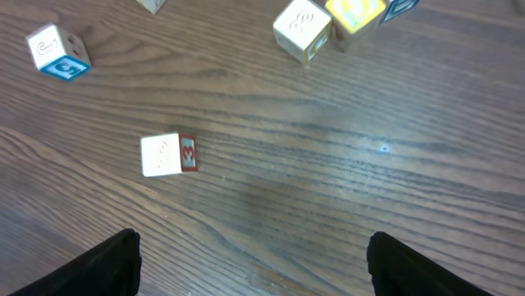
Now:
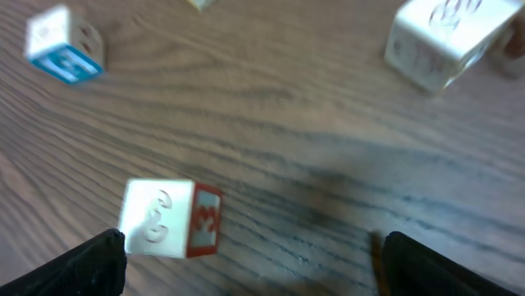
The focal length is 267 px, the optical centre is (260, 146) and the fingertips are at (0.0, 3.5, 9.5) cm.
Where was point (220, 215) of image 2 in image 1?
[195, 150]
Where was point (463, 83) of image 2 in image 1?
[319, 55]
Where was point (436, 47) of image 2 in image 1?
[294, 43]
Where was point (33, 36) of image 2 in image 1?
[34, 50]
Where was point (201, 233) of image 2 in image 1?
[187, 160]
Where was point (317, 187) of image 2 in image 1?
[248, 126]
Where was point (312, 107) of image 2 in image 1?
[239, 79]
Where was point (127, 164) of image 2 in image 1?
[130, 130]
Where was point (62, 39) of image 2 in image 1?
[60, 51]
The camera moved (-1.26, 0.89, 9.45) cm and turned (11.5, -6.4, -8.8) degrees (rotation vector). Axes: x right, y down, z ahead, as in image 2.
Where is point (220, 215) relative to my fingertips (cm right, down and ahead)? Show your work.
Match in image 1: (195, 150)
Lens distortion: small
Corrected for the turn = (195, 150) rotated by (-11.5, 6.4, 8.8) degrees = (221, 196)
Parallax in y = 196 - 215 = -19 px
Pixels from centre = 196 - 146 = 50 px
Depth = (focal length * move down - pixels from centre * move ahead) / parallax = (267 * 0.89 - 50 * 9.45) / (-19) = (237.63 - 472.5) / (-19) = -234.87 / (-19) = 12.4 cm
Right of the camera = (x - centre x) * depth / focal length = (220 - 260) * 12.4 / 267 = -1.9 cm
Down from the camera = (y - centre y) * depth / focal length = (215 - 146) * 12.4 / 267 = 3.2 cm
Offset = (right, down, depth) - fingertips = (-1.9, 3.2, 12.4) - (0.0, 3.5, 9.5) = (-1.9, -0.3, 2.9) cm
Between the fingers? no
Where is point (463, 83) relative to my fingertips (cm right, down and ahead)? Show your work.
Match in image 1: (319, 55)
Lens distortion: small
Corrected for the turn = (319, 55) rotated by (-11.5, 6.4, 8.8) degrees = (357, 122)
Parallax in x = 357 - 463 = -106 px
Pixels from centre = 357 - 260 = 97 px
Depth = (focal length * move right - pixels from centre * move ahead) / parallax = (267 * (-1.26) - 97 * 9.45) / (-106) = (-336.42 - 916.65) / (-106) = -1253.07 / (-106) = 11.8 cm
Right of the camera = (x - centre x) * depth / focal length = (463 - 260) * 11.8 / 267 = 9.0 cm
Down from the camera = (y - centre y) * depth / focal length = (83 - 146) * 11.8 / 267 = -2.8 cm
Offset = (right, down, depth) - fingertips = (9.0, -2.8, 11.8) - (0.0, 3.5, 9.5) = (9.0, -6.3, 2.3) cm
Between the fingers? no
